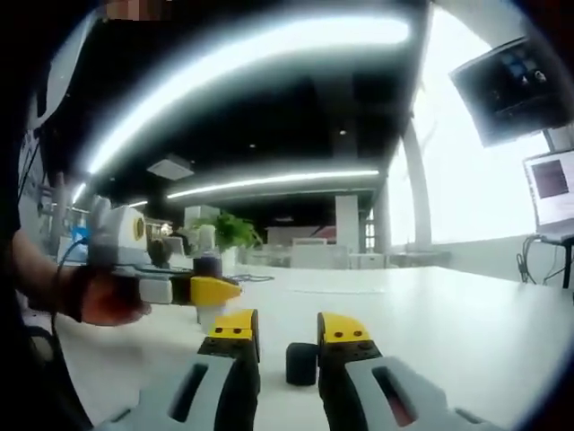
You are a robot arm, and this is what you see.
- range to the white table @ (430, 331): 0.20 meters
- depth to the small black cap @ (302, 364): 0.14 meters
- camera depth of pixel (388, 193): 3.83 meters
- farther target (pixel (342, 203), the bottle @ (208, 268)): Pixel (342, 203)
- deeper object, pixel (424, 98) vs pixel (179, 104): Pixel (179, 104)
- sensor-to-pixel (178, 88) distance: 1.54 meters
